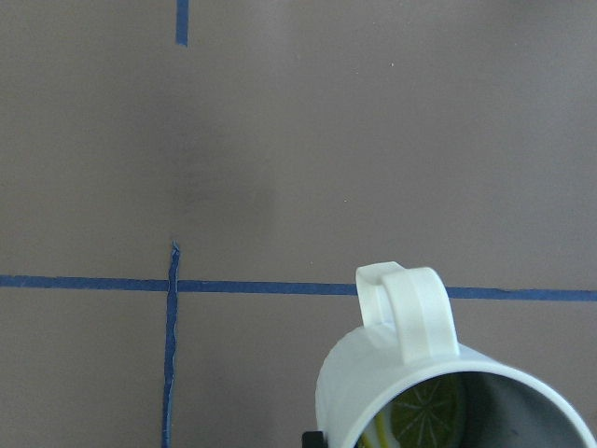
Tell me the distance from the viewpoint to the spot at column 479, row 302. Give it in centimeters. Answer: It's 39.1 centimeters away.
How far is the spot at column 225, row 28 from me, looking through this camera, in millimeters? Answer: Approximately 374 millimeters.
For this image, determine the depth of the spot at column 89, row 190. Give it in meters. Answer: Close to 0.371 meters.
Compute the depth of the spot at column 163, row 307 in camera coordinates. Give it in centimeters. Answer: It's roughly 37.6 centimeters from the lens.
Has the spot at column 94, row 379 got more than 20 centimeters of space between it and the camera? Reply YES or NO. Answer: YES
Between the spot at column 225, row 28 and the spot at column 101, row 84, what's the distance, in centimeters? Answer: I get 11.6 centimeters.
